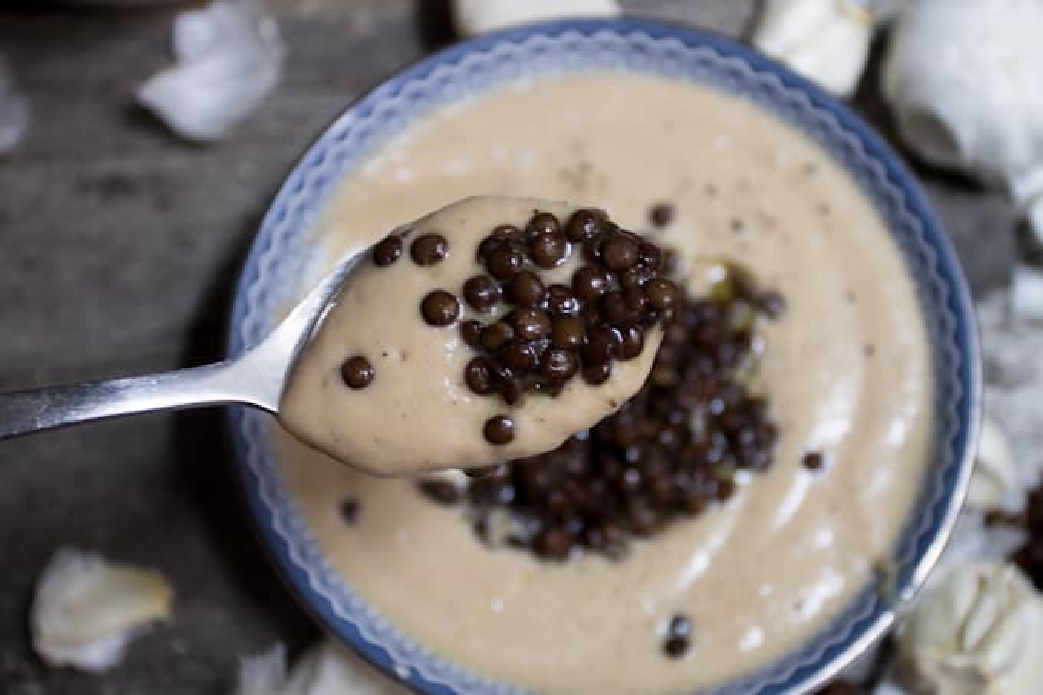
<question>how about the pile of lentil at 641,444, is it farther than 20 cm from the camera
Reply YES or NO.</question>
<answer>YES</answer>
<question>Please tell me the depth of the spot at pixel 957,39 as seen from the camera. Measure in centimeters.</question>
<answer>35.0</answer>
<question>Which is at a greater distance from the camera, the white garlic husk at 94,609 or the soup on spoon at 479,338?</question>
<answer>white garlic husk</answer>
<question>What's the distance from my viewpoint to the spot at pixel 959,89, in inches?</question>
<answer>13.7</answer>
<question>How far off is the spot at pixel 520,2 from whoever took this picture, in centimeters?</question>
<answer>35.2</answer>
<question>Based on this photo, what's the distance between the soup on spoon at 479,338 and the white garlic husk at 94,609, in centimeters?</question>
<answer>11.6</answer>
